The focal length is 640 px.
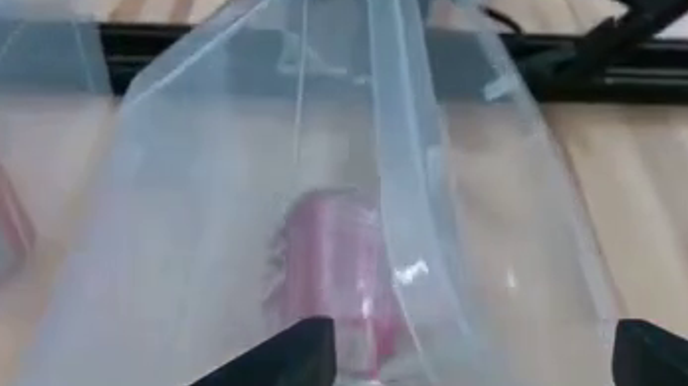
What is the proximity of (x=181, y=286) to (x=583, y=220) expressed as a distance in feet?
0.816

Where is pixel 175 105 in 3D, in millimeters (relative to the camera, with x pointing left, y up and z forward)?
(122, 63, 494)

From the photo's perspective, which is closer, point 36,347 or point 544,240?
point 36,347

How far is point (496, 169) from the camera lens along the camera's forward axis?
17.22 inches

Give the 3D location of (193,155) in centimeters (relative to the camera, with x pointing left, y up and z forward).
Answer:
(10.0, 2.5, 45.2)

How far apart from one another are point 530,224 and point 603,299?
0.069 meters

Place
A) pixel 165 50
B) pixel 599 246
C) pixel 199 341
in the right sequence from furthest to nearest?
pixel 165 50
pixel 599 246
pixel 199 341

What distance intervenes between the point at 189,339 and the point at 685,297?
0.278 meters

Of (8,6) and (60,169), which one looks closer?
(8,6)

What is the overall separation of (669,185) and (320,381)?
40.0cm

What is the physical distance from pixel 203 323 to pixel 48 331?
7.8cm

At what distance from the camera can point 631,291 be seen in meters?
0.354

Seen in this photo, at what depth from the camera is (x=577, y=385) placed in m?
0.310

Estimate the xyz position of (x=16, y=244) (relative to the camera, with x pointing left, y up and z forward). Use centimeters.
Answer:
(17.5, -2.9, 36.7)

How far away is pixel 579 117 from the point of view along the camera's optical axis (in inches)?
18.98

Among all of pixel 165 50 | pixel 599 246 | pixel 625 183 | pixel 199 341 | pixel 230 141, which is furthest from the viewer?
pixel 165 50

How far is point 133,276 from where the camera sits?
0.374m

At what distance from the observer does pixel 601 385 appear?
309mm

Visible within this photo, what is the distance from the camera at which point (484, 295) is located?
355mm

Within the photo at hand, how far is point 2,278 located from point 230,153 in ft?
0.513

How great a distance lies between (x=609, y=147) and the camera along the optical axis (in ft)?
1.491

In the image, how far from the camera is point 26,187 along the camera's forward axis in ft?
1.247

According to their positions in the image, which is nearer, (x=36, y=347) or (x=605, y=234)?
(x=36, y=347)
